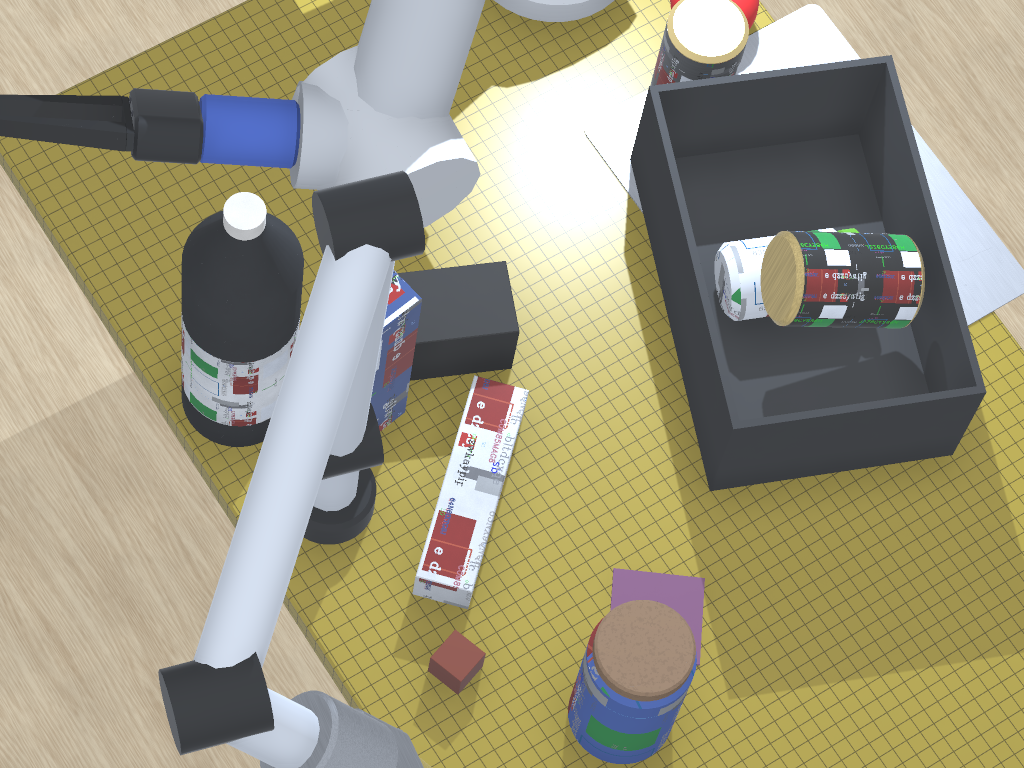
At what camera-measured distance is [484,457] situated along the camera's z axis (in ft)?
8.193

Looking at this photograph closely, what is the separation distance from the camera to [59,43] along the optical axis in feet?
11.587

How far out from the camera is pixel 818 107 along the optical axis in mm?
2630

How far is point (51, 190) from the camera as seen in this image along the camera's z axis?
102.45 inches

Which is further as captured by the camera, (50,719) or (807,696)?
(50,719)

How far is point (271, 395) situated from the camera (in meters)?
2.455

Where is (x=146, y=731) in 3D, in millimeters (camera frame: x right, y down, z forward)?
(-363, 345, 3213)

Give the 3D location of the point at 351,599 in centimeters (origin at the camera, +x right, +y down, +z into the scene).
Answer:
(-12.3, 16.5, 247.9)

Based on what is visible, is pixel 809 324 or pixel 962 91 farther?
pixel 962 91

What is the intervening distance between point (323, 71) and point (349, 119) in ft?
0.153

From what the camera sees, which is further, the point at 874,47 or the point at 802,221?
the point at 874,47

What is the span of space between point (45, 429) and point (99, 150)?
0.770 metres

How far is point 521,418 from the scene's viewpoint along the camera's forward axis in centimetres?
253.1

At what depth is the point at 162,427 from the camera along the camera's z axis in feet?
10.998

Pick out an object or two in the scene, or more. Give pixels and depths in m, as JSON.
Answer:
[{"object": "cube", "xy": [456, 662], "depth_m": 2.434}]

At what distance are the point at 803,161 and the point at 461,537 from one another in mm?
459

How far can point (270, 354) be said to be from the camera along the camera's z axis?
2.386 m

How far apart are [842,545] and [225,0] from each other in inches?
51.50
